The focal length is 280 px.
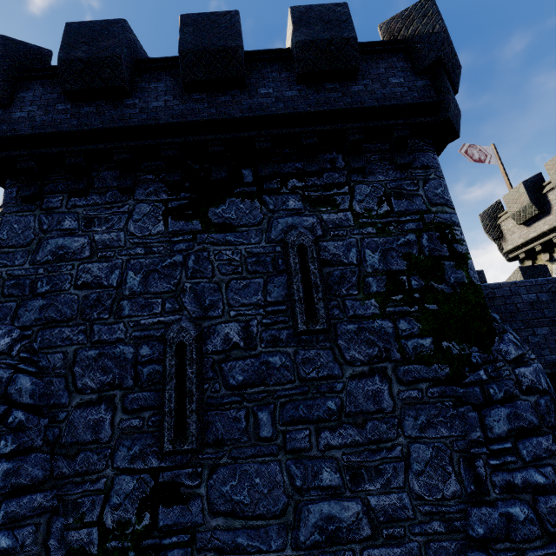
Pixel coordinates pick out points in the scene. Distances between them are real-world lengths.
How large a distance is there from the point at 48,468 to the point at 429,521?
5919mm

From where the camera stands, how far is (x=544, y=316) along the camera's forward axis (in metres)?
7.88

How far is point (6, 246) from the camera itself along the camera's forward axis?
5.62 m

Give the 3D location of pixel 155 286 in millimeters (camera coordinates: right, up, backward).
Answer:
(-2343, -158, -5336)

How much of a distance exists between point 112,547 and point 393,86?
32.5 ft

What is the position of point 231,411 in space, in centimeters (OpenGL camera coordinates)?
(-78, -223, -464)

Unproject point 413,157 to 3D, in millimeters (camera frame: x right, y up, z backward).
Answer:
(3043, 2693, -6223)

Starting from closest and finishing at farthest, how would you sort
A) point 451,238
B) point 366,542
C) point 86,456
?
point 366,542 < point 86,456 < point 451,238

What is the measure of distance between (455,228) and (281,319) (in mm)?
4062

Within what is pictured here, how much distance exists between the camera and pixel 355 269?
5.41 metres

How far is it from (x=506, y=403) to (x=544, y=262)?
46.7ft

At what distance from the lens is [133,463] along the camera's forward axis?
14.5 feet

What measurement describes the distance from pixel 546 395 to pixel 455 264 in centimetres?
260

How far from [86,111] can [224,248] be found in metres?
4.40

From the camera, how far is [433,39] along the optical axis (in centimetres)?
614

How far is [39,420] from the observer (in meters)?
4.55

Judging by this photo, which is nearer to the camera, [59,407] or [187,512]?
[187,512]

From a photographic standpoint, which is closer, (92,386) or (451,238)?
(92,386)

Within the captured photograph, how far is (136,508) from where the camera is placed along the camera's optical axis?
424 centimetres

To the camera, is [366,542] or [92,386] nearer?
[366,542]

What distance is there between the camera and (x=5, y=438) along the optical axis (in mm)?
4262

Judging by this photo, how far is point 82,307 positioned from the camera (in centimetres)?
522

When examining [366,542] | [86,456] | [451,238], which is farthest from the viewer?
[451,238]
